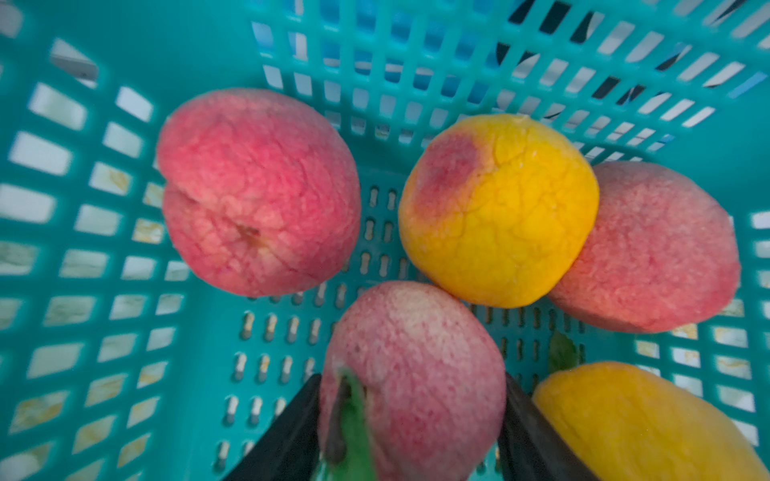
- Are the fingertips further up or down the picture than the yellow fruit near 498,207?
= down
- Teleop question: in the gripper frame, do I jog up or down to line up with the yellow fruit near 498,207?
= up
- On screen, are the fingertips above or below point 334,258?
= below
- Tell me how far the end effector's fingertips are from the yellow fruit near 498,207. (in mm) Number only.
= 67
